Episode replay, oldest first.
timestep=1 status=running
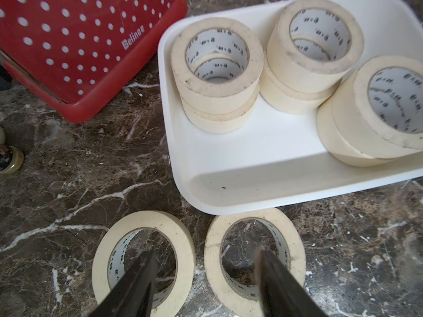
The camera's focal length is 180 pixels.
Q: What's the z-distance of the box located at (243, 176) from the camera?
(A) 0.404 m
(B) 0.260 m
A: B
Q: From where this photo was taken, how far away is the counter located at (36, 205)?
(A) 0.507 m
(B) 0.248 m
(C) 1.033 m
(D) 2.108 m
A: B
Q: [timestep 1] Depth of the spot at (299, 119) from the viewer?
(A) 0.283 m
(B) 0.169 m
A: A
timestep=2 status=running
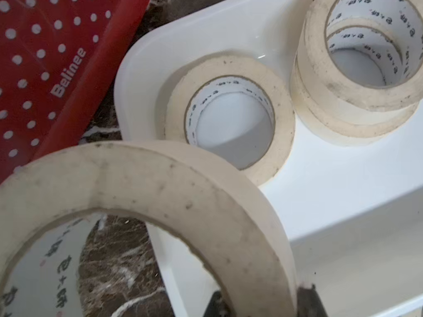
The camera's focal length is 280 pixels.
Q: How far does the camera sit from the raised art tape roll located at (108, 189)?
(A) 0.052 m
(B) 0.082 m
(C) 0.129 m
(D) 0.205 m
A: B
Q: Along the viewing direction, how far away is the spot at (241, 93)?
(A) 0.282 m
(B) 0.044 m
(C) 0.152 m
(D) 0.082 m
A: A
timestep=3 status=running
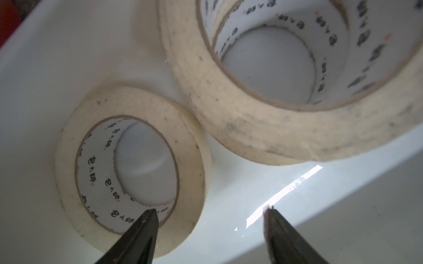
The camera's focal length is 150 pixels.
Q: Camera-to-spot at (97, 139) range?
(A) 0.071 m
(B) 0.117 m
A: B
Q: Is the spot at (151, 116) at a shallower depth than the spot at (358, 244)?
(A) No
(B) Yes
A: B
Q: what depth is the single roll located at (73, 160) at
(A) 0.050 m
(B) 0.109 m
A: B
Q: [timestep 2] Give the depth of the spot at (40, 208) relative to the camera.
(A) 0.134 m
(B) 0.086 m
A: B
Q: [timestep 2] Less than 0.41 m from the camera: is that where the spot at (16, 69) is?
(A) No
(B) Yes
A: B
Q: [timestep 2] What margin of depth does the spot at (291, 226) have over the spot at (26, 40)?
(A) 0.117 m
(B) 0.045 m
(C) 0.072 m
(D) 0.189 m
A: B
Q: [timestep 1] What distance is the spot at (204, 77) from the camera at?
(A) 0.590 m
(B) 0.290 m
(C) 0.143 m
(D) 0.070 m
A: B
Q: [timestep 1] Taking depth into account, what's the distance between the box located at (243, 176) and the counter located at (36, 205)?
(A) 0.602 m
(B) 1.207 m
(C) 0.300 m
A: C
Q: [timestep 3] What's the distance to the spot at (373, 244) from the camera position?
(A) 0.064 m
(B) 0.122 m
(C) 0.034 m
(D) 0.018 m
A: B
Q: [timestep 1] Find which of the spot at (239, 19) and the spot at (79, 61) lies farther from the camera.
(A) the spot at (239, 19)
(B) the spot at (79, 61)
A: A
